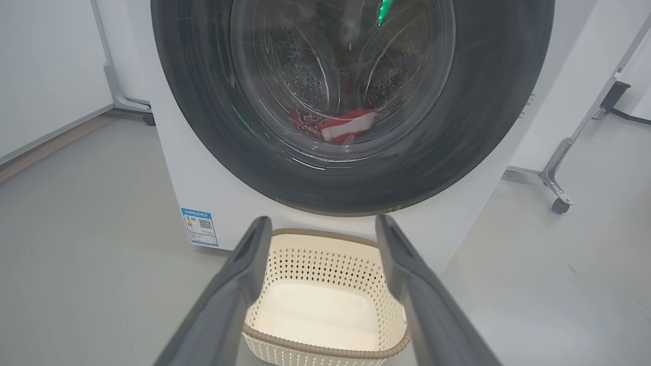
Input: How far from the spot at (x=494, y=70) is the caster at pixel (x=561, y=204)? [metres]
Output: 0.787
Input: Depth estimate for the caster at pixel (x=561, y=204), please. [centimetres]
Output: 79.5
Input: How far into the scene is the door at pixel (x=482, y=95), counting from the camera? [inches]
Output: 10.6
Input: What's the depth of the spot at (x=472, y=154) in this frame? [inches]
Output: 11.8
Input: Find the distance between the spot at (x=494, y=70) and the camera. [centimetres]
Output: 25.5
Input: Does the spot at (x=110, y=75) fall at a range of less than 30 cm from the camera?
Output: no
